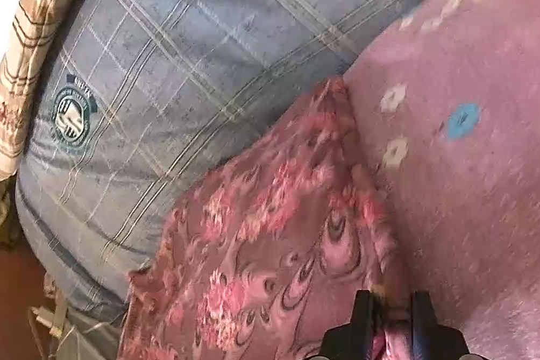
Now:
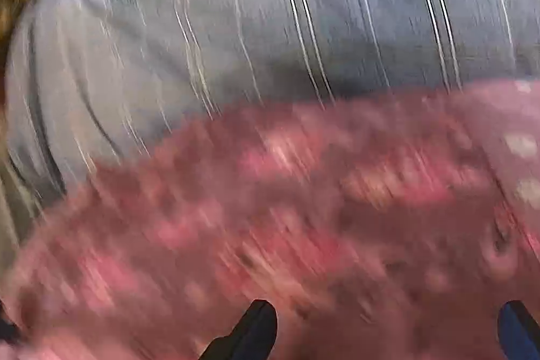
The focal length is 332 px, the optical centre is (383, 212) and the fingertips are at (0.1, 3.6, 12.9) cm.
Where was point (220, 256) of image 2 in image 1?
[200, 319]
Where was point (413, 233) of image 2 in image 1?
[277, 255]
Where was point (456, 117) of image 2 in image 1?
[331, 106]
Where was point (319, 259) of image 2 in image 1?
[236, 301]
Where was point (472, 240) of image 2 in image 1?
[313, 244]
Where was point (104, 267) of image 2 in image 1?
[152, 354]
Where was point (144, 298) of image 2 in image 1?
out of view
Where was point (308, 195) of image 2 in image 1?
[225, 251]
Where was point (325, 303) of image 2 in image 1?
[248, 331]
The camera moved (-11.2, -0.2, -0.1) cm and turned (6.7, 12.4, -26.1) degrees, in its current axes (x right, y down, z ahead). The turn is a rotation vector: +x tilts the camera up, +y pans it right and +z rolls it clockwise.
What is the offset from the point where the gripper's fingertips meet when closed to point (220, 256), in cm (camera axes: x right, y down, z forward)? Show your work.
Same point in image 1: (200, 319)
Lens distortion: too large to triangulate
Depth ≈ 16.6 cm
Right of the camera ≈ -9.0 cm
Down from the camera ≈ 2.4 cm
From the fingertips = (right, down, depth) - fingertips = (-9.0, 2.4, 16.6) - (0.1, 3.6, 12.9) = (-9.1, -1.2, 3.7) cm
Between the fingers? no
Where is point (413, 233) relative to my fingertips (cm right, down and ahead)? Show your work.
Same point in image 1: (277, 255)
Lens distortion: small
Corrected for the turn = (277, 255) rotated by (-6.7, -12.4, 26.1) degrees = (172, 225)
Shift in x = 172 - 413 = -241 px
Pixels from centre = 172 - 383 = -211 px
Depth = (focal length · move right - pixels from centre · move ahead) / shift = (332 · (-11.2) - (-211) · (-0.1)) / (-241) = (-3718.4 - 21.1) / (-241) = -3739.5 / (-241) = 15.5 cm
Right of the camera = (x - centre x) · depth / focal length = (413 - 383) · 15.5 / 332 = 1.4 cm
Down from the camera = (y - centre y) · depth / focal length = (233 - 212) · 15.5 / 332 = 1.0 cm
From the fingertips = (right, down, depth) - fingertips = (1.4, 1.0, 15.5) - (0.1, 3.6, 12.9) = (1.3, -2.6, 2.6) cm
Between the fingers? no
